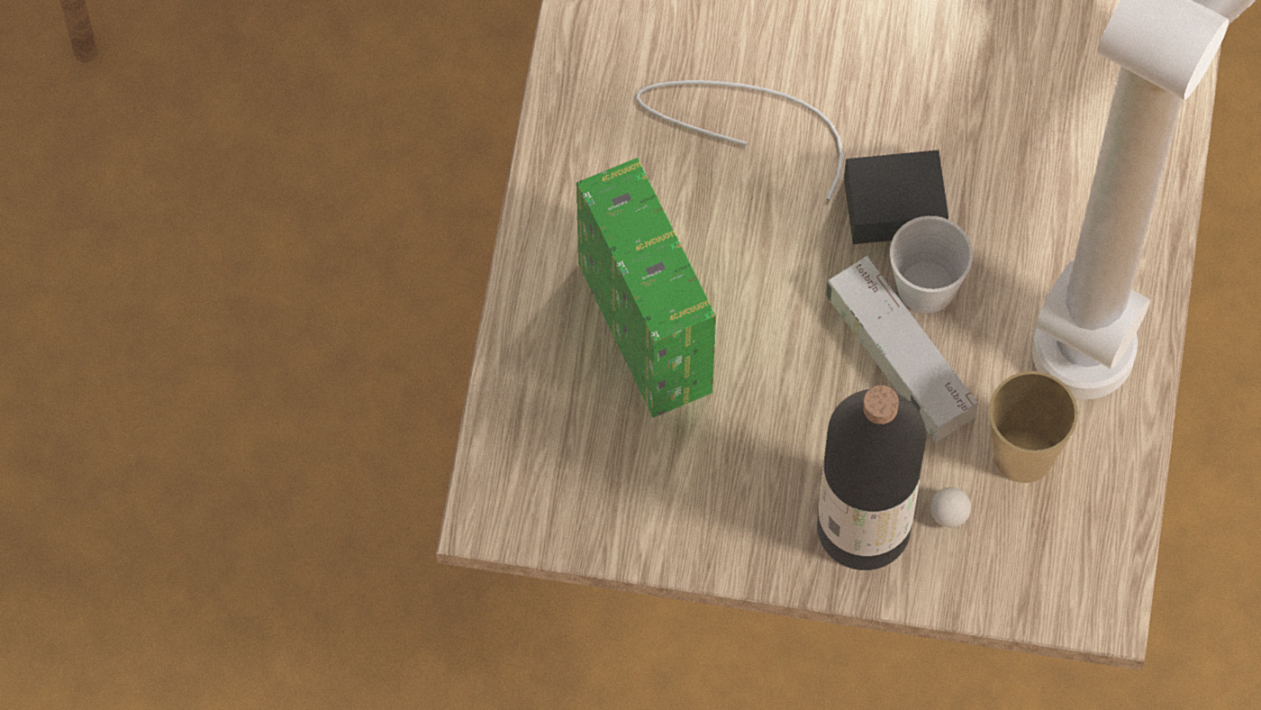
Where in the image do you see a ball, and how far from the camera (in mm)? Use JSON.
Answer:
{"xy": [950, 507], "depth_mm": 4128}

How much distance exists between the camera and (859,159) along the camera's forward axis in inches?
167.51

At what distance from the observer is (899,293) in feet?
13.902

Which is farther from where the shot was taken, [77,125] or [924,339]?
[77,125]

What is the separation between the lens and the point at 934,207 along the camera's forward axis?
423.5 cm

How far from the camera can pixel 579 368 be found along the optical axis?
422.1cm

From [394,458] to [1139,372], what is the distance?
1.068 metres

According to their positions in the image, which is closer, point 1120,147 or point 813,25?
point 1120,147

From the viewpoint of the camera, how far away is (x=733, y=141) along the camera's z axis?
4.309m

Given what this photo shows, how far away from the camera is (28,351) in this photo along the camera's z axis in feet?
16.492

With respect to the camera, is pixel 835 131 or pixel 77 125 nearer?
pixel 835 131

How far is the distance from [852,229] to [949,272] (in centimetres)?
10.2

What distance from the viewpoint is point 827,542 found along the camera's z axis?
13.540 feet

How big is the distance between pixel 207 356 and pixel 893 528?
1.216 meters

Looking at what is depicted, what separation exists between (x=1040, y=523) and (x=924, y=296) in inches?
9.41

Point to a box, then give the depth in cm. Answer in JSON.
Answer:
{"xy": [901, 348], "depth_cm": 418.7}

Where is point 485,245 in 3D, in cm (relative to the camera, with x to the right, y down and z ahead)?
(-16.5, -12.5, 507.7)

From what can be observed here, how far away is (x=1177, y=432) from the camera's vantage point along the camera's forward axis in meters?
4.989

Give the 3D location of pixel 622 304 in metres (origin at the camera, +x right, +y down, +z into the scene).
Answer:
(-0.007, -0.047, 4.109)
